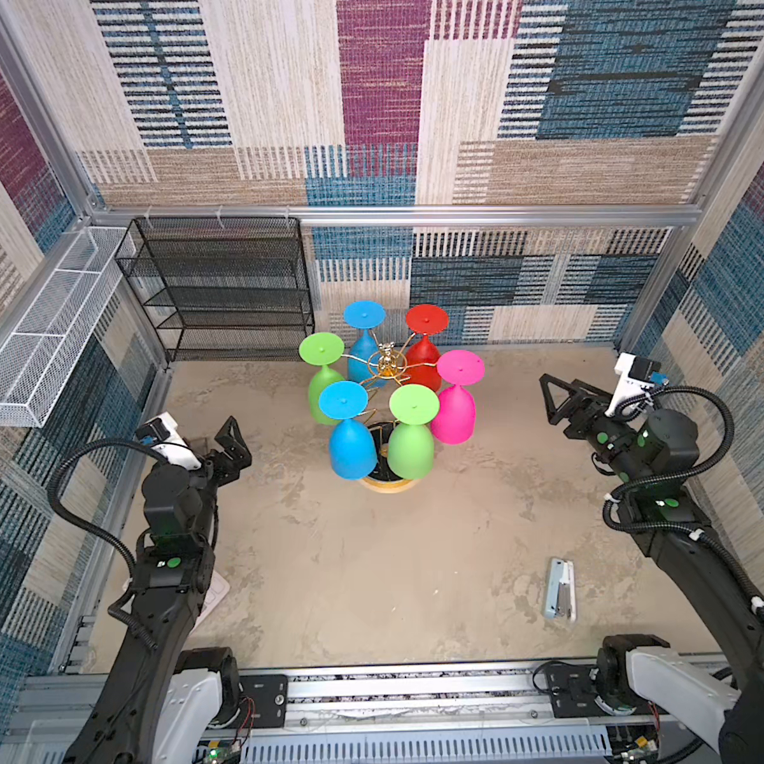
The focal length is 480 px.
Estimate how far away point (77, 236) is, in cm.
89.2
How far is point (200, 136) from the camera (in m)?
0.851
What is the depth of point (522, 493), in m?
0.974
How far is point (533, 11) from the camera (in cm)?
71.8
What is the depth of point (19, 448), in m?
0.772
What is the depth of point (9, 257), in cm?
75.5
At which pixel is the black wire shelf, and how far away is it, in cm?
(212, 289), 111.3 cm
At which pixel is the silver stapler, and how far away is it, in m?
(561, 580), 0.838 m
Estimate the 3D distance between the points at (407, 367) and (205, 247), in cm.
54.7
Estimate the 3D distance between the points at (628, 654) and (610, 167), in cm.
82.7
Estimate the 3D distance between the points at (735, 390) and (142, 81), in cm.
116.3
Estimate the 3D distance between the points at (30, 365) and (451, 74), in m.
0.804
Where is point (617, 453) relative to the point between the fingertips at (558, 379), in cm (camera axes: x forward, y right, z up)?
-10.2, 4.3, -10.5
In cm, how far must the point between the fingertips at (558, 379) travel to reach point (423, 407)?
22.4
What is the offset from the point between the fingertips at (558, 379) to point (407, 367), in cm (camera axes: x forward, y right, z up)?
3.2, -23.8, 2.2
